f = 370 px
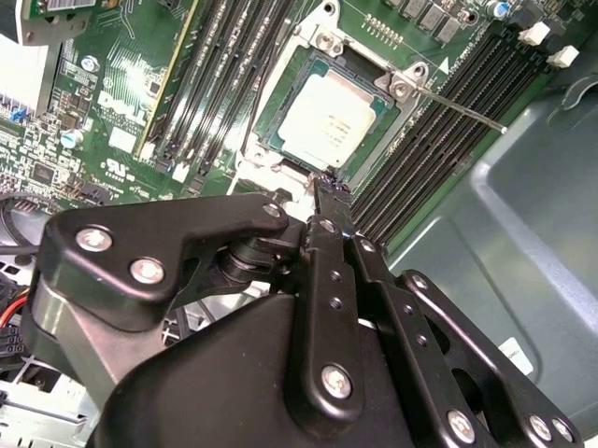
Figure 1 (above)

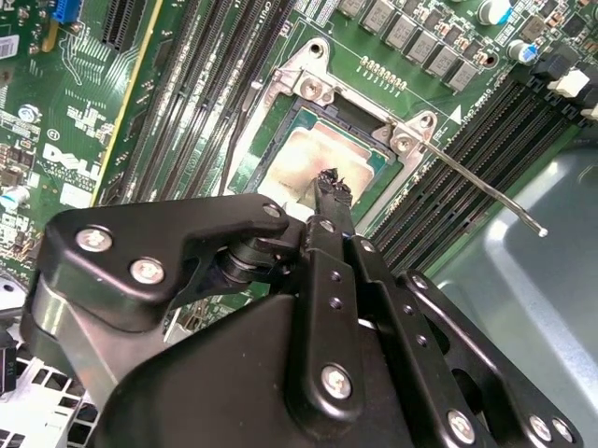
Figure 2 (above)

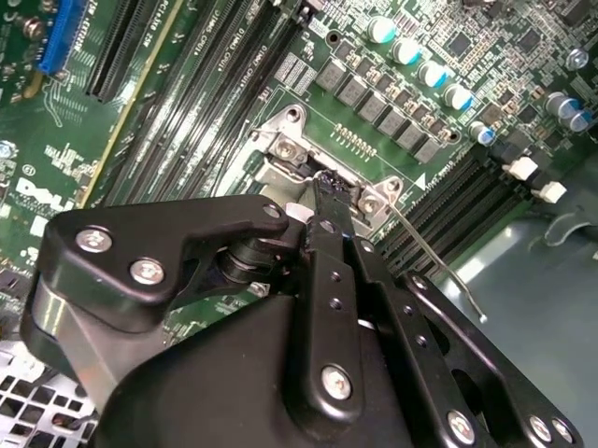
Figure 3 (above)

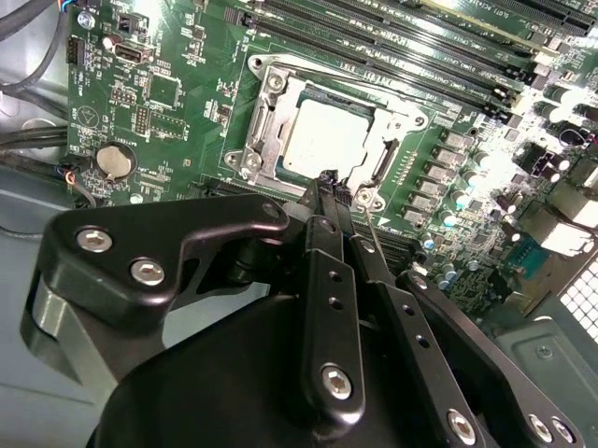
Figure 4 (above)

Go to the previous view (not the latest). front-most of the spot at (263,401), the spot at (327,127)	spot at (263,401)
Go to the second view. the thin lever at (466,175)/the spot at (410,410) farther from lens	thin lever at (466,175)
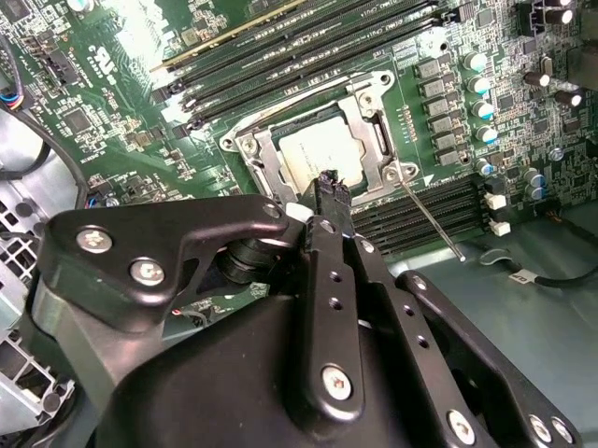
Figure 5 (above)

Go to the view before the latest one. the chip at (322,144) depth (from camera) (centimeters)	20.6
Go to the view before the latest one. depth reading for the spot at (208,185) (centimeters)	22.1
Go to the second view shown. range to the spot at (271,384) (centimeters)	6.5
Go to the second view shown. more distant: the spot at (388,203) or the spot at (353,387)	spot at (388,203)
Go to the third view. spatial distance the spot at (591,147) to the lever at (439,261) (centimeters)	8.3
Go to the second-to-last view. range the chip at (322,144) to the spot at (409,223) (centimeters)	8.1
